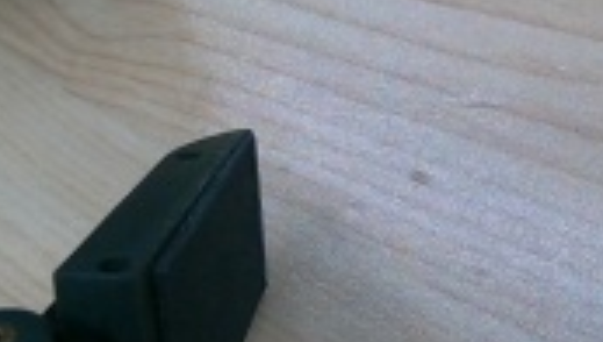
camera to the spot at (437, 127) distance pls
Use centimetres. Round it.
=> The distance between the lens and the spot at (437, 127) is 12 centimetres.
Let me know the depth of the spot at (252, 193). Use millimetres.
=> The distance between the lens and the spot at (252, 193) is 91 millimetres.
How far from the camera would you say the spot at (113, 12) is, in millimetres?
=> The depth of the spot at (113, 12) is 135 millimetres.
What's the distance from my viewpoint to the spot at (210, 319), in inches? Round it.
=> From the lens, the spot at (210, 319) is about 3 inches away.
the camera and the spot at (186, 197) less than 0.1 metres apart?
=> Yes.
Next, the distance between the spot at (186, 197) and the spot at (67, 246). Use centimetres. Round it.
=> In the real scene, the spot at (186, 197) and the spot at (67, 246) are separated by 5 centimetres, point to point.
